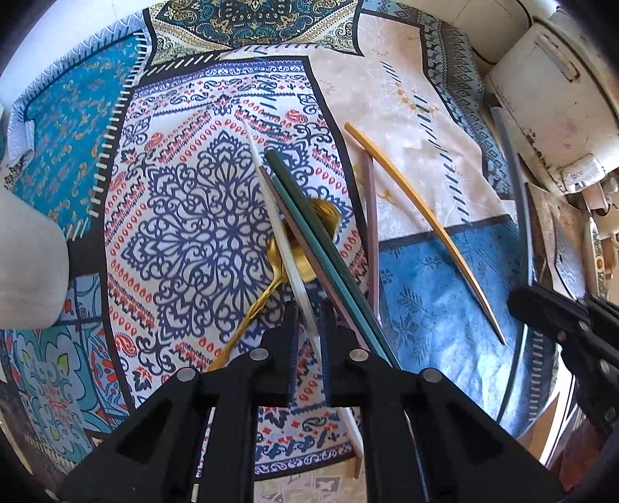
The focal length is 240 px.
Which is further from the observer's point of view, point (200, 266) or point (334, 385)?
point (200, 266)

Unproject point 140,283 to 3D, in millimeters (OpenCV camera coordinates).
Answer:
(-100, 20, 113)

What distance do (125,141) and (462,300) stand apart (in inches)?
11.32

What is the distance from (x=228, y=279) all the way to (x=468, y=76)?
14.06 inches

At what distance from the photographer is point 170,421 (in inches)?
1.73

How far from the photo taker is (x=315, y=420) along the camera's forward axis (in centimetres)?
11.5

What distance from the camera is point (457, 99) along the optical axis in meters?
0.226

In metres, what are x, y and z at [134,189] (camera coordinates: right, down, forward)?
(-0.116, -0.039, 0.122)

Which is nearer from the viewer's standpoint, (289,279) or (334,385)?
(334,385)

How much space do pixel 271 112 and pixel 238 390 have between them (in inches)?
6.85

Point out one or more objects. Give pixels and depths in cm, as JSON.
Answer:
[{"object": "white chopstick", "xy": [288, 248], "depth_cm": 12.6}, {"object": "table", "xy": [426, 310], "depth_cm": 14.4}]

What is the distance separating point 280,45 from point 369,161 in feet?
0.534

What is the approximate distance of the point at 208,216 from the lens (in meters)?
0.130

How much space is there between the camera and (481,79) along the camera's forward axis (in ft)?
0.631

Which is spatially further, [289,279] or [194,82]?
[194,82]

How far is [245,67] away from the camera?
16.4cm

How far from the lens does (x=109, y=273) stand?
0.109 meters

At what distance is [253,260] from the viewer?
130 millimetres
